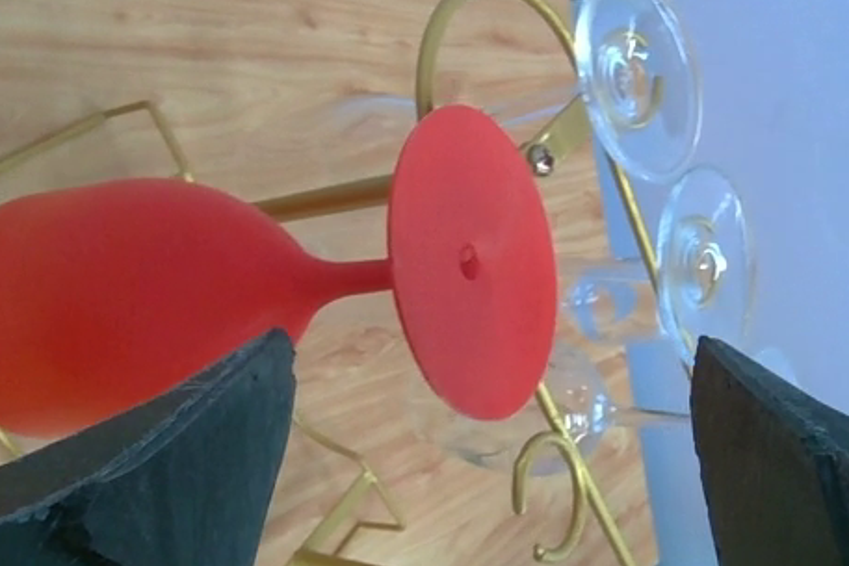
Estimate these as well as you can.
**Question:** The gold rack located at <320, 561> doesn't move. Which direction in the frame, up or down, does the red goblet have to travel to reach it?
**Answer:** down

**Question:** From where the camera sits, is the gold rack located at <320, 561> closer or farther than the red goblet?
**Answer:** farther

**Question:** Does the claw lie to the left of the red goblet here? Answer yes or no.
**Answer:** no

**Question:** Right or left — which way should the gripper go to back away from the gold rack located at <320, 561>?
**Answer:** right

